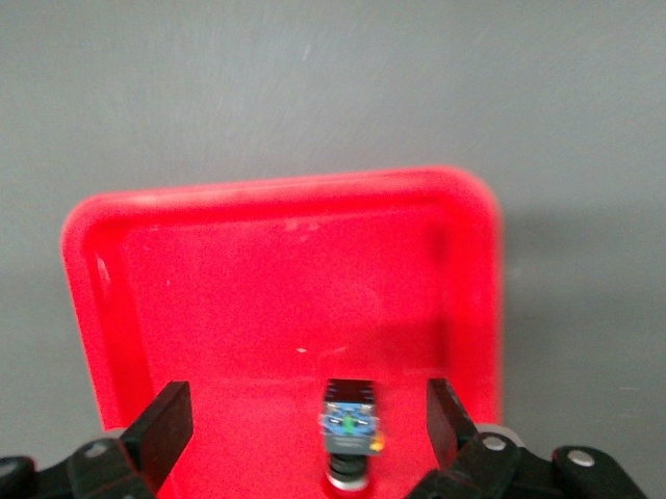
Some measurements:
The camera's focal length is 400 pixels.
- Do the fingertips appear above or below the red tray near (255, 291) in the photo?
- below
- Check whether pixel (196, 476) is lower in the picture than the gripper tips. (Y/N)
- Y
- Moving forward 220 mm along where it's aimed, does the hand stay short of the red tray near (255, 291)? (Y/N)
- N
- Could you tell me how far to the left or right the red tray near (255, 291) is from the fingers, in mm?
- left by 43 mm
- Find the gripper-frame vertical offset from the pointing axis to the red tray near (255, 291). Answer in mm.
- up by 28 mm
